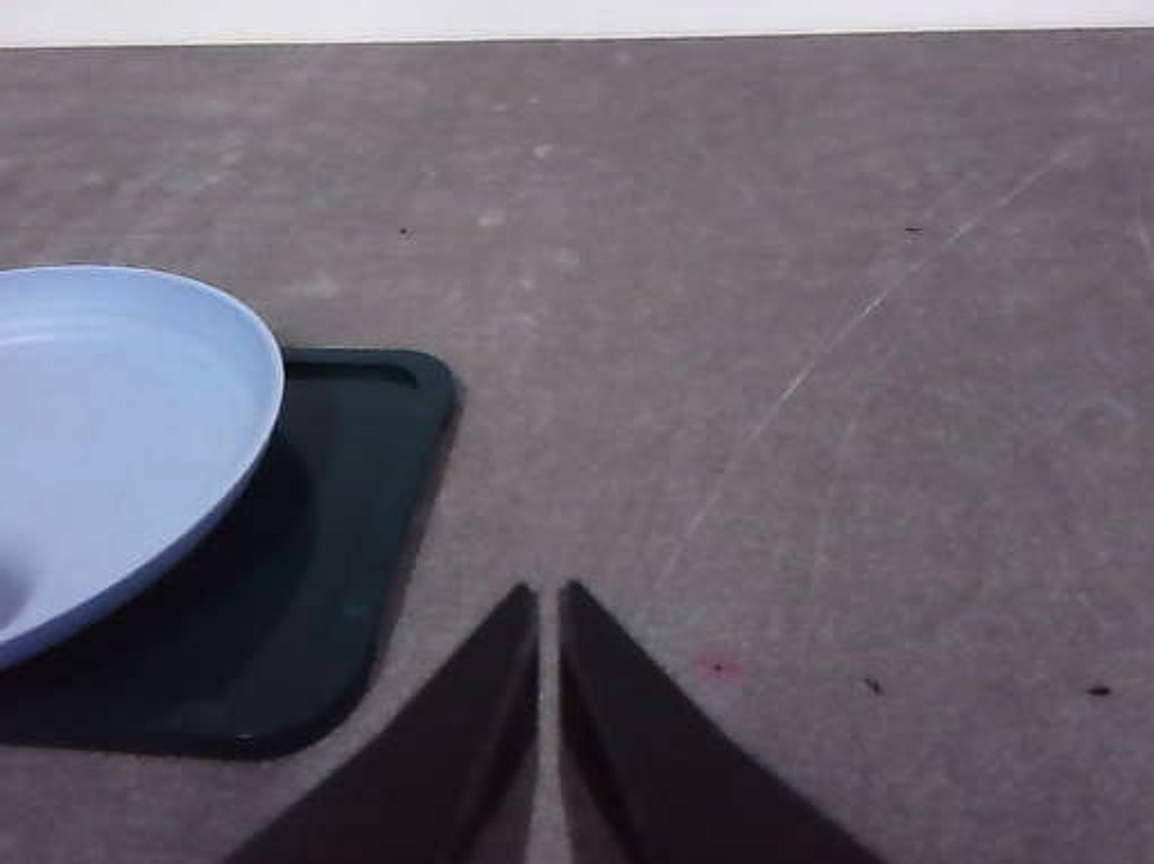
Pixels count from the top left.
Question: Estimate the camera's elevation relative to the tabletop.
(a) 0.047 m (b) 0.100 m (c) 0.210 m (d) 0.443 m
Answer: c

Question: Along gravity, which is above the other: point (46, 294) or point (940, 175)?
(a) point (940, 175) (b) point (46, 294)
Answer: b

